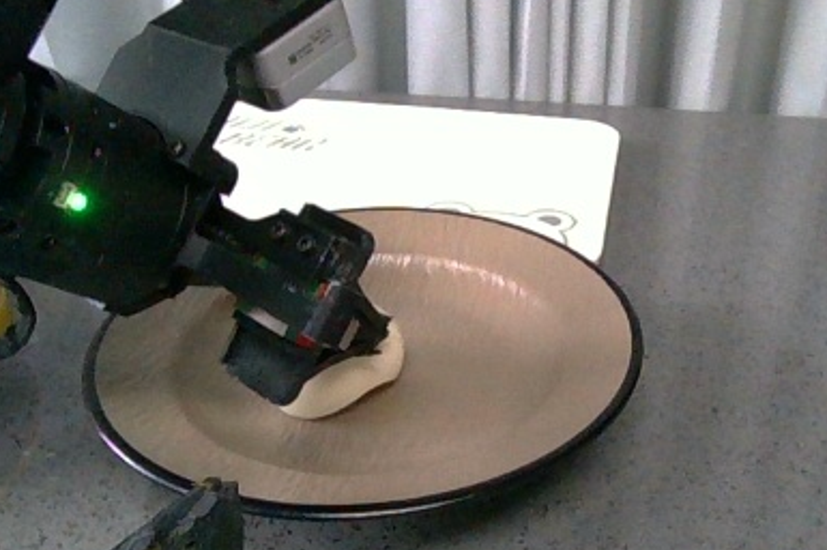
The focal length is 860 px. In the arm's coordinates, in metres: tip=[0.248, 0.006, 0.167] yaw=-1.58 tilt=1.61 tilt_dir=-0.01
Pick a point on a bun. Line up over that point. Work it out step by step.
Bun: at (349, 379)
Going straight down, the gripper lands: below the picture
Offset right in the picture: about -0.073 m
Offset up in the picture: about 0.208 m
Picture right, in the arm's axes = (cos(yaw), sin(yaw)) = (cos(-1.58), sin(-1.58)) = (-0.009, -1.000)
Picture up, in the arm's axes = (-sin(yaw), cos(yaw)) = (1.000, -0.009)
Move = offset right * picture right + offset up * picture up = -0.073 * (-0.009, -1.000) + 0.208 * (1.000, -0.009) = (0.209, 0.071) m
New position = tip + move = (0.248, 0.006) + (0.209, 0.071) = (0.457, 0.077) m
Length of the move = sqrt(0.209^2 + 0.071^2) = 0.221 m
Lined up before the move (within 0.02 m)? 0.221 >= 0.02, so no
